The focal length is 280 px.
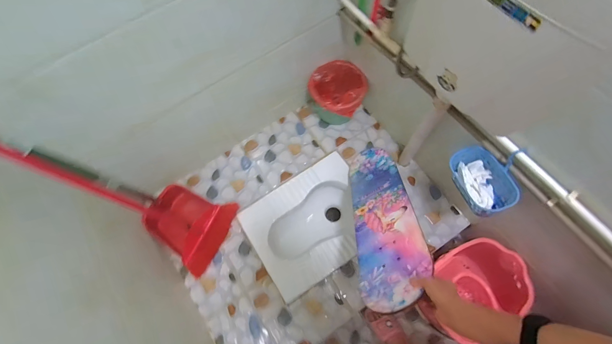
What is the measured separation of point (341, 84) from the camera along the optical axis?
1.225m

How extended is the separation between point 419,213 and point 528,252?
14.94 inches

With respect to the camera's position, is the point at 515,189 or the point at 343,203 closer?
the point at 515,189

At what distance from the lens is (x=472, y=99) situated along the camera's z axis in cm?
66.8

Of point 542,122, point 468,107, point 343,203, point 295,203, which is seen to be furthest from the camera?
point 343,203

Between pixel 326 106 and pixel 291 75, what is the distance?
9.97 inches

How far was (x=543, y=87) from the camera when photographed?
0.528 meters

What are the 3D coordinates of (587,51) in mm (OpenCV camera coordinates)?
(417, -179, 419)

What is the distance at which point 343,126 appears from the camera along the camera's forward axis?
4.374 feet

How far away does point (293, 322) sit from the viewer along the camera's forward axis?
1075mm

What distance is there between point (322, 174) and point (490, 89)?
752 millimetres

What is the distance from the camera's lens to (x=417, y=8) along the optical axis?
24.88 inches

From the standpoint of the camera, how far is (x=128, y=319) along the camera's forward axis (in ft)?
2.288

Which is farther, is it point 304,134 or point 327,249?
point 304,134

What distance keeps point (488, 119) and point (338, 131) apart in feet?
2.286

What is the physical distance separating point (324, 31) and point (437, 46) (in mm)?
660

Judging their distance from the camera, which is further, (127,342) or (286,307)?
(286,307)

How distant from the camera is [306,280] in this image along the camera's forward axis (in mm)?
1121

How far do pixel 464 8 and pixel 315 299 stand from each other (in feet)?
3.300

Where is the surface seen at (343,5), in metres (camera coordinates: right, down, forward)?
(0.128, -0.567, 0.962)

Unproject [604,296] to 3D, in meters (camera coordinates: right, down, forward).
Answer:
(0.860, 0.358, 0.814)

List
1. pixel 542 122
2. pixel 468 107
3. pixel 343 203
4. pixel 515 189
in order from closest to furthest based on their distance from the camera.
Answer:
pixel 542 122, pixel 468 107, pixel 515 189, pixel 343 203

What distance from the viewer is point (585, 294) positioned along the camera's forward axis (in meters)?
0.870
